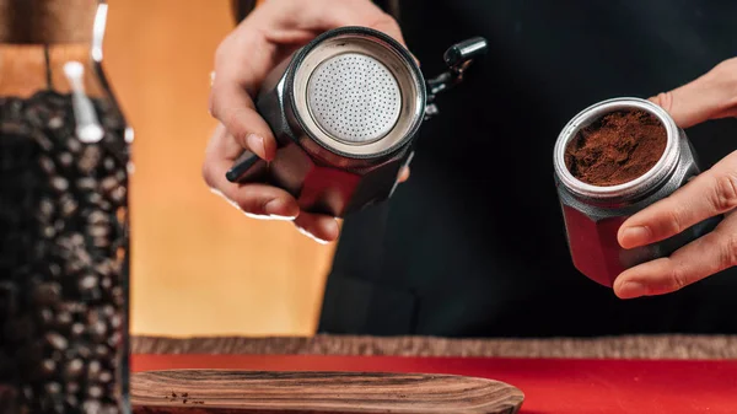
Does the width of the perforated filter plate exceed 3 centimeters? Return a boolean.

True

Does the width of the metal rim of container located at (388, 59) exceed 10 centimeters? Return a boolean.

False

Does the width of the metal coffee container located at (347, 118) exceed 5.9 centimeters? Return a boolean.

True

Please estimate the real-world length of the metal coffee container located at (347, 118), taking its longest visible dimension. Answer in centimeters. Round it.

14 centimeters.

